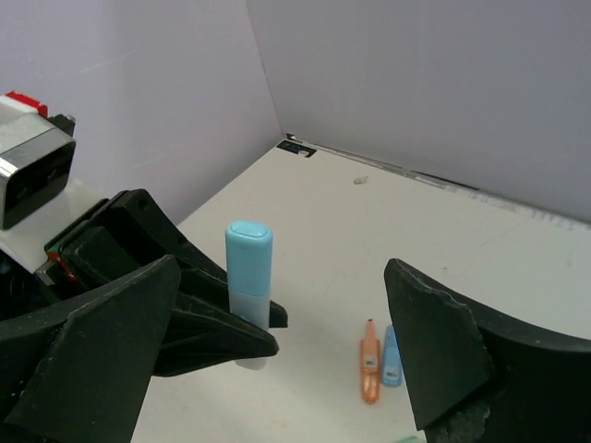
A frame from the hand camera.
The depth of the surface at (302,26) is 27.5 inches.
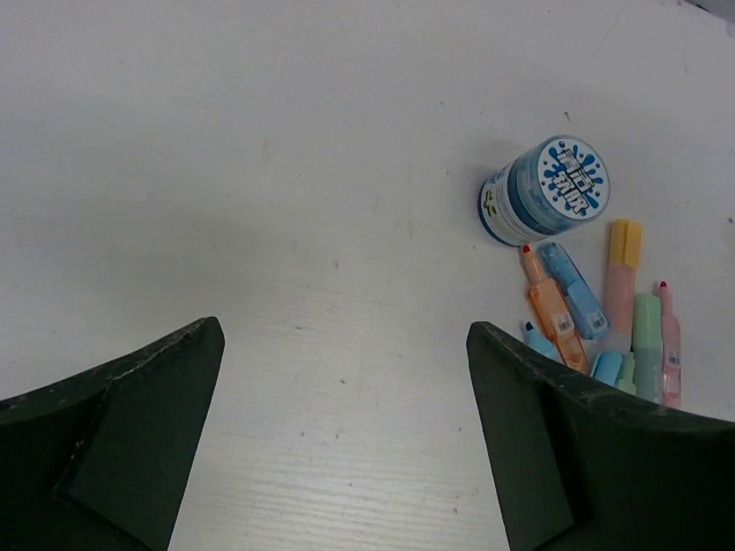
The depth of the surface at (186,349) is 4.8 inches.
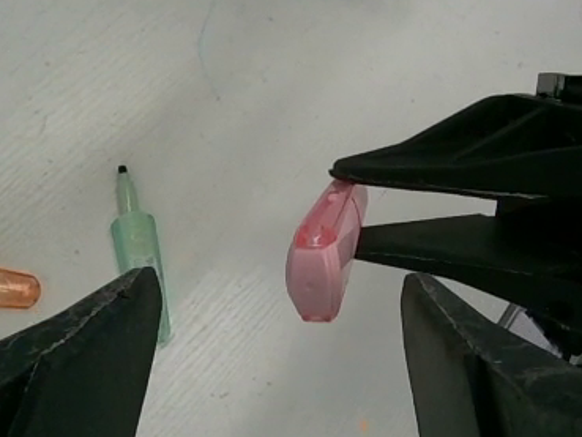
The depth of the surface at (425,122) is 20.3 inches.
